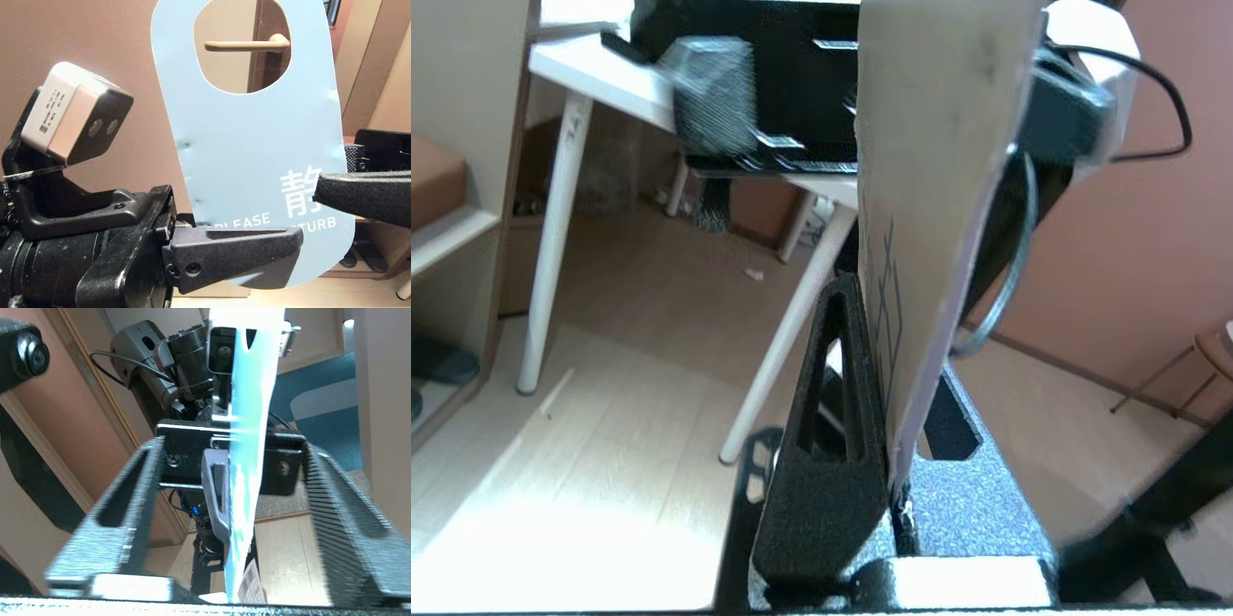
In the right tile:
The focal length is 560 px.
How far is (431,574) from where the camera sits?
86.3cm

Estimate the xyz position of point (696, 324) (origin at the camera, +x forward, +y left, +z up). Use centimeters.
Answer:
(168.4, 38.0, -5.2)

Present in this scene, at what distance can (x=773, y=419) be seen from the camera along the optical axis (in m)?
1.478

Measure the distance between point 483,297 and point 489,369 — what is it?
8.68 inches

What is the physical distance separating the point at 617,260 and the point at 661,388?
52.1cm

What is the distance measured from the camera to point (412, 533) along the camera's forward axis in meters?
0.899

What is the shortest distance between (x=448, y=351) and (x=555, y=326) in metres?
0.320

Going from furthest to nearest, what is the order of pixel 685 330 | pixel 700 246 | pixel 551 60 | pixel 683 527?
pixel 700 246, pixel 685 330, pixel 683 527, pixel 551 60

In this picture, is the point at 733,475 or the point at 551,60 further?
the point at 733,475

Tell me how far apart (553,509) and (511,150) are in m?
0.653

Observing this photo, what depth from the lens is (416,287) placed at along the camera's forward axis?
3.393 ft

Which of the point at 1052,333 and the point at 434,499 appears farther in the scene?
the point at 1052,333

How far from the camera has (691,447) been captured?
131.4cm

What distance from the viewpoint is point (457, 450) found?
1041 mm

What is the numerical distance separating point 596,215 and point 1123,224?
6.344 feet

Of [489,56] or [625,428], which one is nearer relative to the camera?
[489,56]

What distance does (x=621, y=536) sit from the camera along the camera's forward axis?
1062 millimetres

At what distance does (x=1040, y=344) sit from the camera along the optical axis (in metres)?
2.462

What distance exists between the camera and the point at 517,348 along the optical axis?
4.208 feet

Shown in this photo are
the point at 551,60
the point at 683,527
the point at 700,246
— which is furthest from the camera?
the point at 700,246

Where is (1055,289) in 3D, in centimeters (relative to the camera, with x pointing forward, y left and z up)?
(232.4, -97.1, 7.3)

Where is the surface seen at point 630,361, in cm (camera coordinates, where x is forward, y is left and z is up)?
(142.6, 49.3, -14.3)
